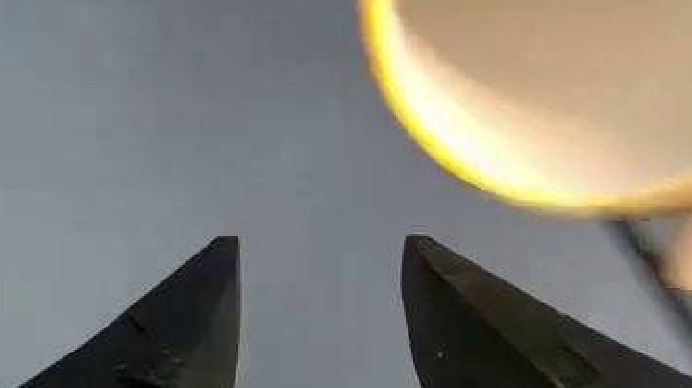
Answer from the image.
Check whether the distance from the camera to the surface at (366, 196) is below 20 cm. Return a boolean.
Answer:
false
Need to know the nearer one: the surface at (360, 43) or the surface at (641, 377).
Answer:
the surface at (641, 377)
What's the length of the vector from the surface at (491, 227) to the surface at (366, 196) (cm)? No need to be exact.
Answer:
5 cm
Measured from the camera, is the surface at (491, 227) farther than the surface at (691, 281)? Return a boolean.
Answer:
true
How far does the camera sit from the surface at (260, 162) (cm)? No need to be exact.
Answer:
24 cm
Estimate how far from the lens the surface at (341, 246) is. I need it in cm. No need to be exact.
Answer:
27 cm
